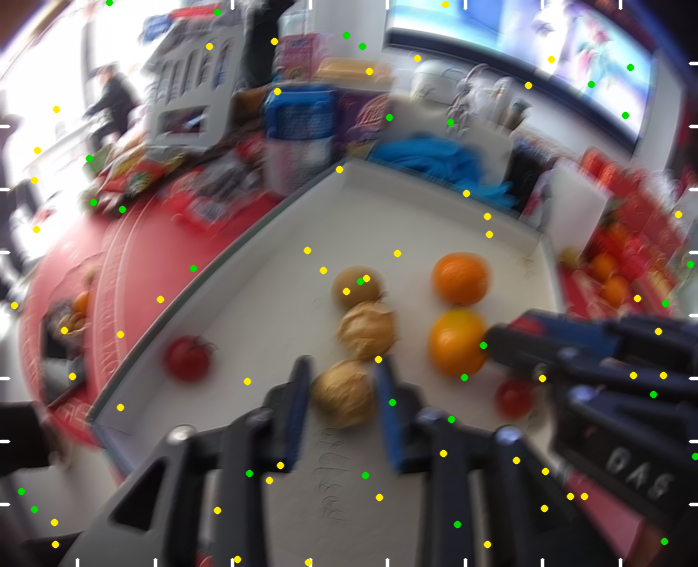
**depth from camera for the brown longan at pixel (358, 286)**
Maybe 5.6 inches.

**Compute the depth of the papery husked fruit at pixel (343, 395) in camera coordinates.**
The papery husked fruit at pixel (343, 395) sits about 3.9 inches away.

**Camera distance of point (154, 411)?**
That's 4.2 inches.

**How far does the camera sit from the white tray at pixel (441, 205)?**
The depth is 9.0 inches.

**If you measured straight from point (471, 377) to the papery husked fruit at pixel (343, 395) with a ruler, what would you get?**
I'd say 3.3 inches.

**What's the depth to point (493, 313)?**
Looks like 6.6 inches.

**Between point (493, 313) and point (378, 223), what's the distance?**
Roughly 4.7 inches.

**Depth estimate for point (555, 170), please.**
7.8 inches from the camera.

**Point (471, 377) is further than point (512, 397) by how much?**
That's about 0.9 inches.

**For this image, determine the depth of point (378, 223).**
Depth: 8.7 inches.

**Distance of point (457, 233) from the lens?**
The depth is 8.8 inches.

